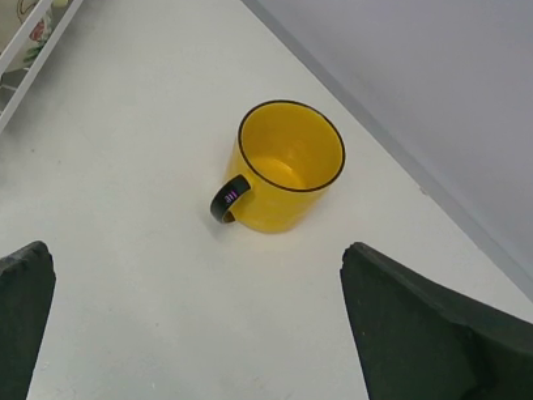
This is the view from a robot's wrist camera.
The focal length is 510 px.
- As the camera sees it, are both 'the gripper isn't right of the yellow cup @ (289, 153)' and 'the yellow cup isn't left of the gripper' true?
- Yes.
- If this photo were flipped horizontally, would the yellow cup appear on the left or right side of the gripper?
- Left.
